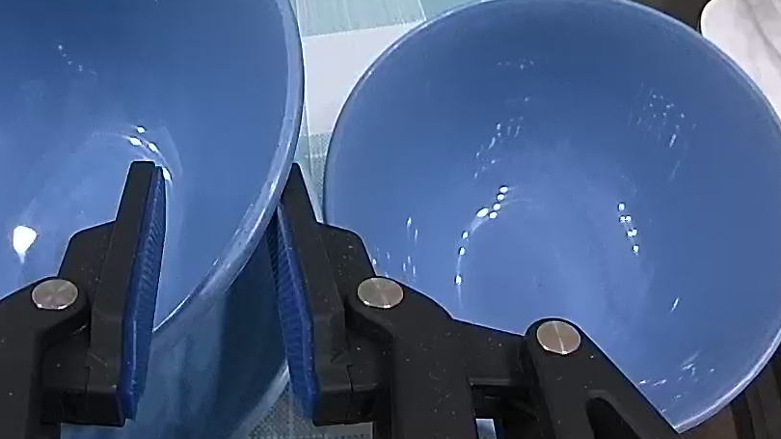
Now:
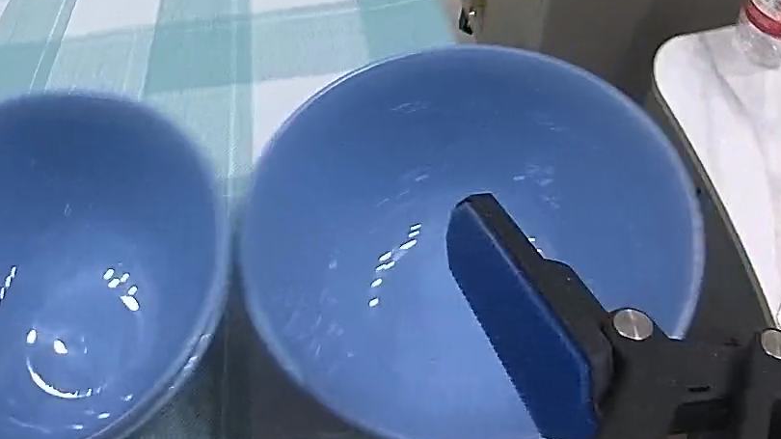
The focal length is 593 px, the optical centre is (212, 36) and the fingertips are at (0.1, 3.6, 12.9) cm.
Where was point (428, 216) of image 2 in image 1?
[514, 179]
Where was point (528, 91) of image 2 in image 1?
[625, 42]
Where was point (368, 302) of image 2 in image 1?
[455, 274]
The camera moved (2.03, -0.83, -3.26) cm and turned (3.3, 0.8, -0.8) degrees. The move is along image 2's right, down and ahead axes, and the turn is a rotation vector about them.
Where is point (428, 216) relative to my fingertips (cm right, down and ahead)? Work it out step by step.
In image 1: (514, 179)
Lens distortion: too large to triangulate
Depth ≈ 24.4 cm
Right of the camera ≈ 9.7 cm
Down from the camera ≈ 8.1 cm
From the fingertips = (right, down, depth) - fingertips = (9.7, 8.1, 24.4) - (0.1, 3.6, 12.9) = (9.6, 4.5, 11.5) cm
If I closed now, would that point be between the fingertips? no
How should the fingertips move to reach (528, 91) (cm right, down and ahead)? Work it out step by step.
In image 1: (625, 42)
Lens distortion: too large to triangulate
Depth ≈ 22.7 cm
Right of the camera ≈ 13.5 cm
Down from the camera ≈ 2.3 cm
From the fingertips = (right, down, depth) - fingertips = (13.5, 2.3, 22.7) - (0.1, 3.6, 12.9) = (13.4, -1.3, 9.8) cm
If I closed now, would that point be between the fingertips? no
